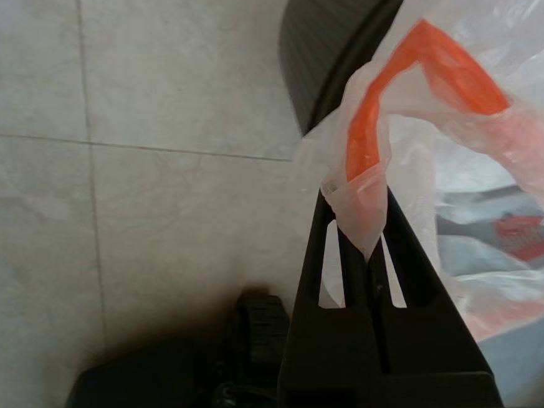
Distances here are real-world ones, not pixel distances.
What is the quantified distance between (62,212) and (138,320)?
0.679 feet

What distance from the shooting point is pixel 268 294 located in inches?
24.36

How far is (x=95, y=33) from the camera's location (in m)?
0.400

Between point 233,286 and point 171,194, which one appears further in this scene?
point 233,286

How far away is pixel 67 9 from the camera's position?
15.21 inches

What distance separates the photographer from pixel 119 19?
0.395 meters

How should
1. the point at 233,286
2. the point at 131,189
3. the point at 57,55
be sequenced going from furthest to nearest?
1. the point at 233,286
2. the point at 131,189
3. the point at 57,55

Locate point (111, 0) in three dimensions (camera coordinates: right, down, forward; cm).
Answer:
(-14.5, -18.5, 38.6)

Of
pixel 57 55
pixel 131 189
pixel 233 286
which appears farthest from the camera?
pixel 233 286

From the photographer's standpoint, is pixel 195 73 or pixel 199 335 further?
pixel 199 335

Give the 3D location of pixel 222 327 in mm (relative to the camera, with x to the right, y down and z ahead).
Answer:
(-76, 194, 647)

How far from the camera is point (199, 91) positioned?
17.32 inches

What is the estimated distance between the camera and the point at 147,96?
0.438 meters

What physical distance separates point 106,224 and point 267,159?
212 mm

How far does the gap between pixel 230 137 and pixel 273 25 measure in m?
0.130

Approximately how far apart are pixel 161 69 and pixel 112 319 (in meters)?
0.375

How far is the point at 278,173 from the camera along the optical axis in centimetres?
51.3

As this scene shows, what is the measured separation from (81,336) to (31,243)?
178mm

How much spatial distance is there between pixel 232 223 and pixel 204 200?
5.0 cm

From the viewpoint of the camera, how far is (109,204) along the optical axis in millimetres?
503

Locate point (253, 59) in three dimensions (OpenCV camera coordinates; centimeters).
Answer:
(-1.9, -15.1, 42.7)

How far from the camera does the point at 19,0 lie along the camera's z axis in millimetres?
379
